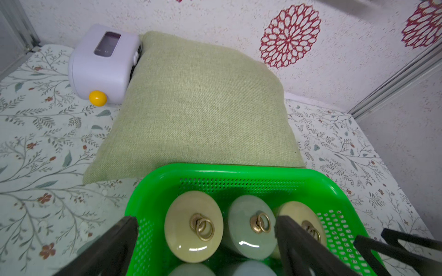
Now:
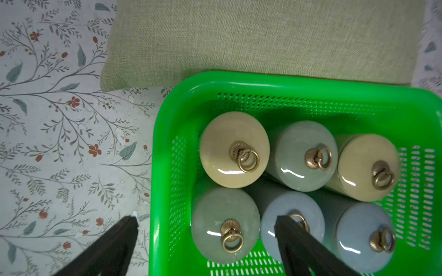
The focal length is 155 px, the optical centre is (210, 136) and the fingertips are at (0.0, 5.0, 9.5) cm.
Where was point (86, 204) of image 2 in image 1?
out of view
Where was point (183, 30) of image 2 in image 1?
[156, 140]
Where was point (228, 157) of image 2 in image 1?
[188, 229]
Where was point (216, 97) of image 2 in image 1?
[178, 182]
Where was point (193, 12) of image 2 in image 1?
[163, 131]
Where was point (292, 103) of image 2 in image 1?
[232, 184]
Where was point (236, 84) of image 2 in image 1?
[193, 171]
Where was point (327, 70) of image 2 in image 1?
[249, 160]
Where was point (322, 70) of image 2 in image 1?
[246, 160]
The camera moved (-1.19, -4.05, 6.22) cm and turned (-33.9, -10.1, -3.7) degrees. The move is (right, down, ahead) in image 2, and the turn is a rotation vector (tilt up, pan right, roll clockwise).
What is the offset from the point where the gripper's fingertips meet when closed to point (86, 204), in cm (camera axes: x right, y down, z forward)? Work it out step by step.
Same point in image 1: out of view, so can't triangulate
Depth ≈ 24.1 cm
Right of the camera ≈ -19.4 cm
Down from the camera ≈ 9.9 cm
From the fingertips = (right, down, depth) − fingertips = (-19.4, 9.9, 24.1) − (0.0, 5.0, 9.5) = (-19.4, 4.9, 14.6) cm
Between the fingers? no
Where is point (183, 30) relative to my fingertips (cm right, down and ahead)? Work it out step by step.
Same point in image 1: (156, 140)
Lens distortion: small
Corrected for the turn = (156, 140) rotated by (33.9, 10.1, 3.7) degrees = (182, 36)
Shift in y = 36 − 30 = 6 px, too small to triangulate
Depth ≈ 15.0 cm
Right of the camera ≈ -2.6 cm
Down from the camera ≈ -9.6 cm
From the fingertips = (right, down, depth) − fingertips = (-2.6, -9.6, 15.0) − (0.0, 5.0, 9.5) = (-2.6, -14.6, 5.5) cm
Between the fingers? no
